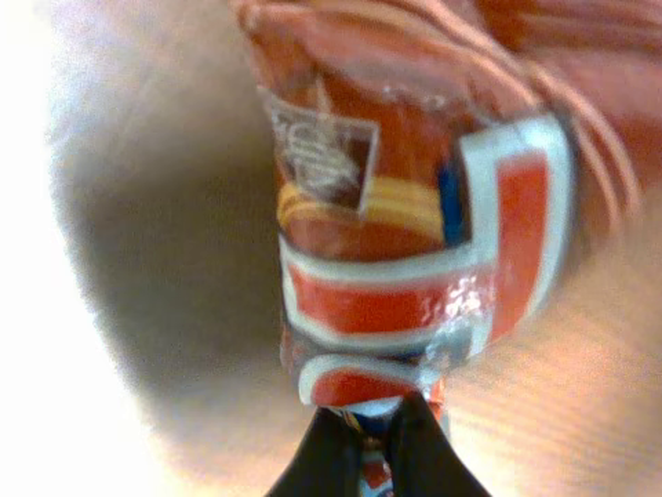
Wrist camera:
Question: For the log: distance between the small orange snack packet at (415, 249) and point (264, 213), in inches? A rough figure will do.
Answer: approx 1in

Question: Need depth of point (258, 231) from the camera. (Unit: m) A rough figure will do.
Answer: Estimated at 0.07m.

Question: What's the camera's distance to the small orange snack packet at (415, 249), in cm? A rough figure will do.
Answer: Roughly 7cm.

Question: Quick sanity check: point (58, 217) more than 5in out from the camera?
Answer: no

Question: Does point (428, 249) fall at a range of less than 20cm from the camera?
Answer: yes

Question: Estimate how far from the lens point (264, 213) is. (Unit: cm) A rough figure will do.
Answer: 7cm or so.

